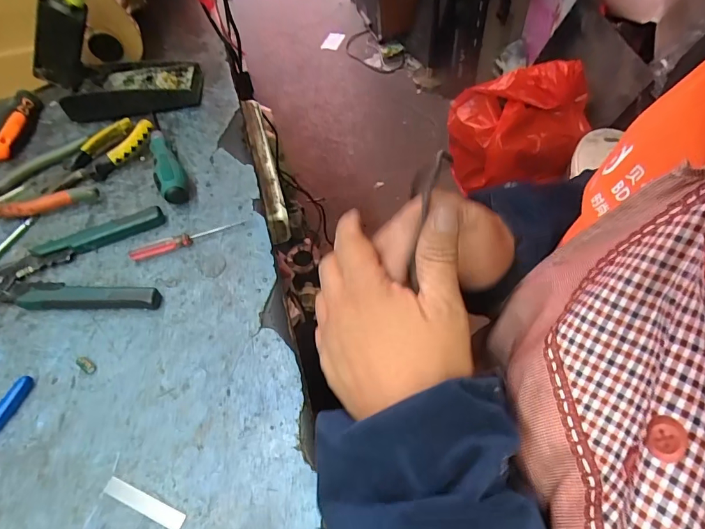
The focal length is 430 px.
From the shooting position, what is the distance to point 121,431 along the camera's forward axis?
0.335 metres

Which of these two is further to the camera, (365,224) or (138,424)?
(365,224)

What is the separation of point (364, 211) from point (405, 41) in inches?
48.99

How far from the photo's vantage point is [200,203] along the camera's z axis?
0.460m

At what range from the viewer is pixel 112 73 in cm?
56.5

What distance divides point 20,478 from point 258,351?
192 mm

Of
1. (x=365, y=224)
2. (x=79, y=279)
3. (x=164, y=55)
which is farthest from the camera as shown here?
(x=365, y=224)

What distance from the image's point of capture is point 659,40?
1120mm

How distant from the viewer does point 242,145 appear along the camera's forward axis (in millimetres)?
509

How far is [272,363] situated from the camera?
13.90 inches

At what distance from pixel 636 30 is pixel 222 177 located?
1381 millimetres

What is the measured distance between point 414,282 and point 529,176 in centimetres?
112.9

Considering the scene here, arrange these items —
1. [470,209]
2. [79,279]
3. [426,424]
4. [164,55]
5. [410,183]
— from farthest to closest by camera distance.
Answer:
[410,183]
[164,55]
[79,279]
[470,209]
[426,424]

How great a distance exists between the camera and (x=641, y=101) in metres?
1.186

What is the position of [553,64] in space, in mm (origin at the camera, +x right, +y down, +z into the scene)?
(564, -563, 1216)

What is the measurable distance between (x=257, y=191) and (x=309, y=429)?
25.4 cm

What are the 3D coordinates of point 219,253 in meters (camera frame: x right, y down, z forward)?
(-0.129, -0.010, 0.420)

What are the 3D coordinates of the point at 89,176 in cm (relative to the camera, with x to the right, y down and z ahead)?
(-29.3, -9.8, 48.1)

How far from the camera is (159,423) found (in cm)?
33.6

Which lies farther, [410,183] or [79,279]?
[410,183]

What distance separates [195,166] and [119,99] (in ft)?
0.486

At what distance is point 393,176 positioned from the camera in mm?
1722

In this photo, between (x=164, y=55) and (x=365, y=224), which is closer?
(x=164, y=55)
